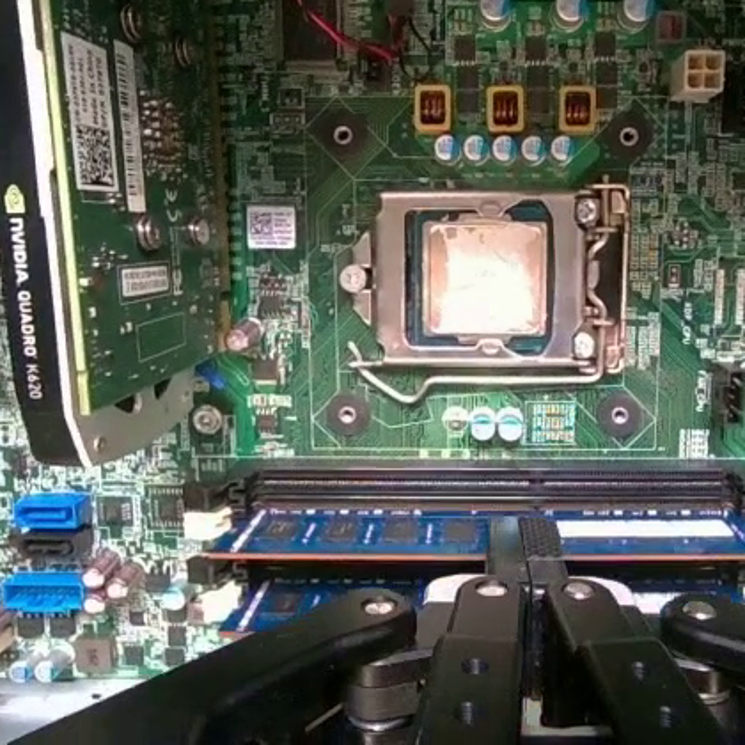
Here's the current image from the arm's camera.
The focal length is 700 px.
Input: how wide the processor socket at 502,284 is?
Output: My estimate is 5.1 centimetres.
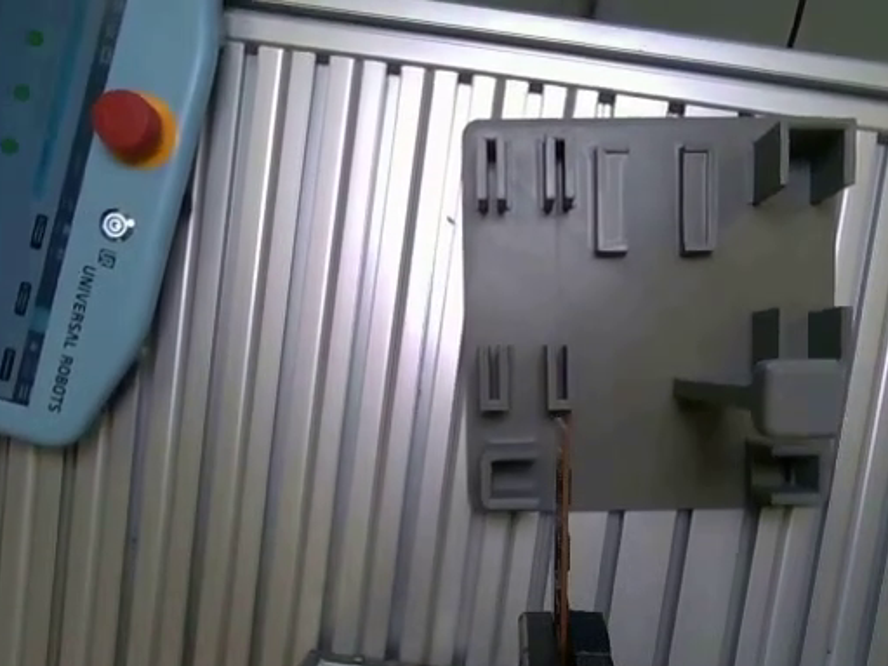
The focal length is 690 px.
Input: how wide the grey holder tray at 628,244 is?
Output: My estimate is 19.8 centimetres.
